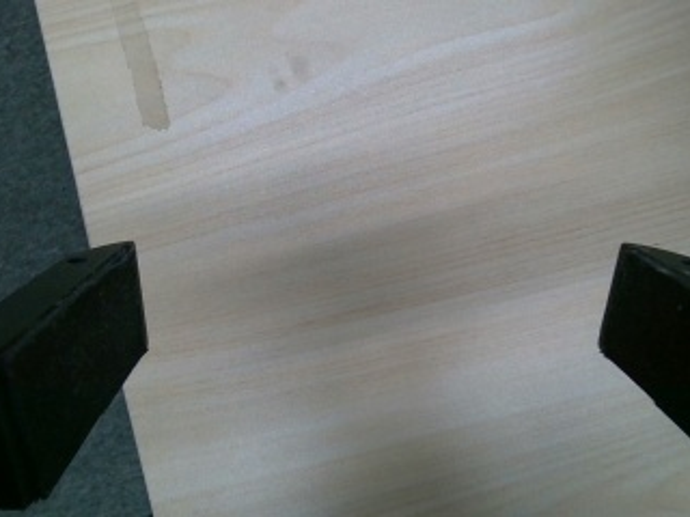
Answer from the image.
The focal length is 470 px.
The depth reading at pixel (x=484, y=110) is 155 millimeters.
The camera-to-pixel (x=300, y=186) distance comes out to 156 millimeters.
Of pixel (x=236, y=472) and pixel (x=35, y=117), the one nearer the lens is pixel (x=236, y=472).
